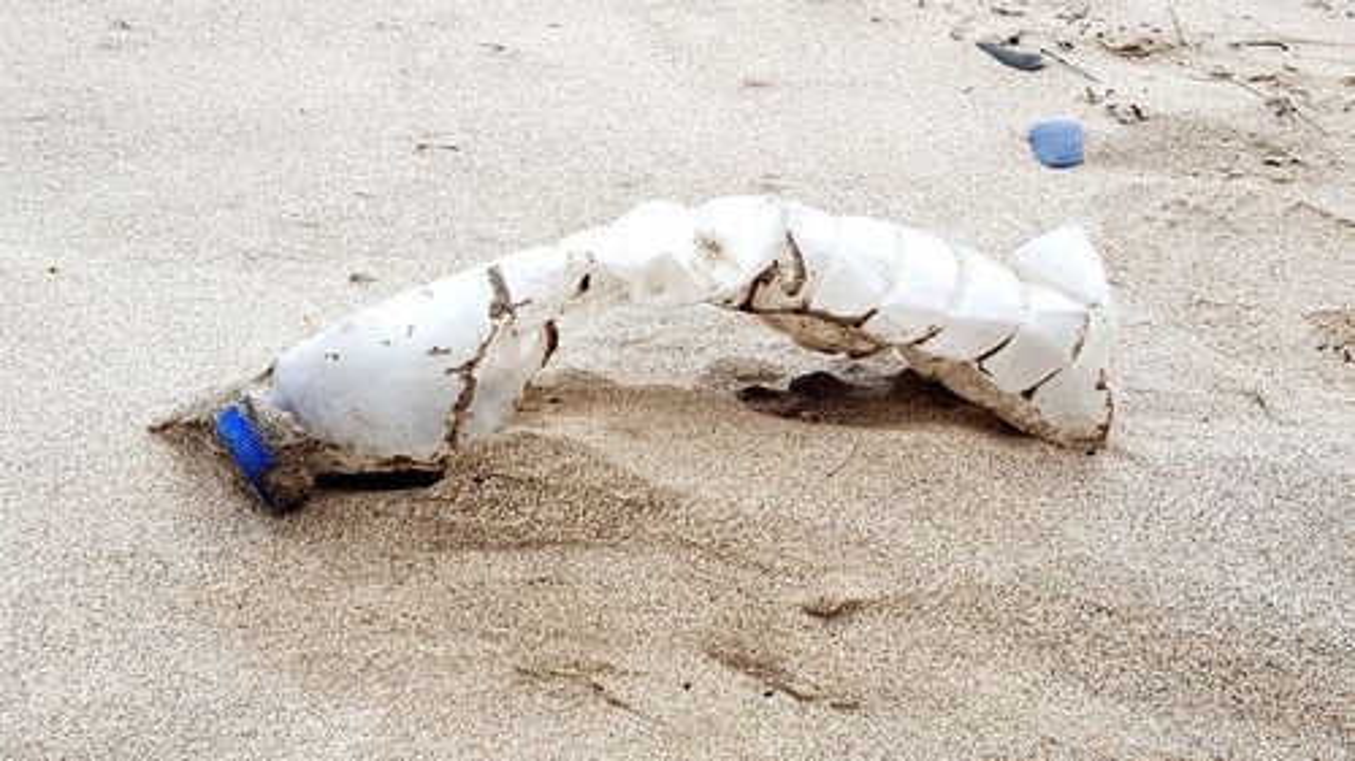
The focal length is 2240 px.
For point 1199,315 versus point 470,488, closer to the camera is point 470,488.
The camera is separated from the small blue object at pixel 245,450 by 64.2 cm.
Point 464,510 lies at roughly 66.1 cm from the camera.
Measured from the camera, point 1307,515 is 71.2 cm away.
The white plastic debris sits 67.1 cm from the camera.
